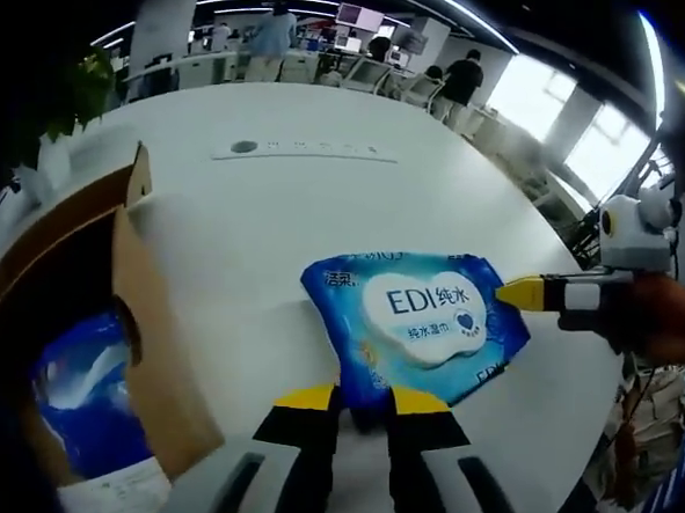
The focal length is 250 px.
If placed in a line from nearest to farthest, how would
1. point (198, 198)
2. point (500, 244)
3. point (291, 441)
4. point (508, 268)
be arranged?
point (291, 441), point (198, 198), point (508, 268), point (500, 244)

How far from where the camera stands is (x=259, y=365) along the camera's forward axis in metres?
0.146

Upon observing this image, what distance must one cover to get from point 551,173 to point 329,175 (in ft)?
6.767

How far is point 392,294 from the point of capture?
16.2cm

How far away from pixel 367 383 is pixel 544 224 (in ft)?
2.002

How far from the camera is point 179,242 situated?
0.189 meters

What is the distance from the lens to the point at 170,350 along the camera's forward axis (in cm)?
13.3

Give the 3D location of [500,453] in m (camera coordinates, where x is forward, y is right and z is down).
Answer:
(0.124, 0.132, 0.168)

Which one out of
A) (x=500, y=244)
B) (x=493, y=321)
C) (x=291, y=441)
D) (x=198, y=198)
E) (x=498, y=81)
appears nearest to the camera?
(x=291, y=441)

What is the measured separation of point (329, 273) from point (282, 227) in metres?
0.094

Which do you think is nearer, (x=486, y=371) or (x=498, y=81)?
(x=486, y=371)

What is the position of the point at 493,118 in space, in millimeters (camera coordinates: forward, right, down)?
(2847, 2283, -2225)

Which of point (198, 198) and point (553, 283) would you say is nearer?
point (553, 283)

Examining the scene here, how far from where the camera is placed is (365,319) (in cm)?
14.5

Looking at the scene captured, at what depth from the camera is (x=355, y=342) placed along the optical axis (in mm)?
134

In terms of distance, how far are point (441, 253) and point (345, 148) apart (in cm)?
22.9

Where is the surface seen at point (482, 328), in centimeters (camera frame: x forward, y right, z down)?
(16.3, 10.9, 5.5)

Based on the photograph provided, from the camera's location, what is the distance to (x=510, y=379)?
0.175 metres

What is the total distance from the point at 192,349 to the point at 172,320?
0.097 ft

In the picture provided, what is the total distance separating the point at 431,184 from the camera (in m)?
0.366

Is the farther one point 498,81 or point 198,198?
point 498,81

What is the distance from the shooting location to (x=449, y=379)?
13.4cm

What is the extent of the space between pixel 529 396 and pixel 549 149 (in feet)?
13.473
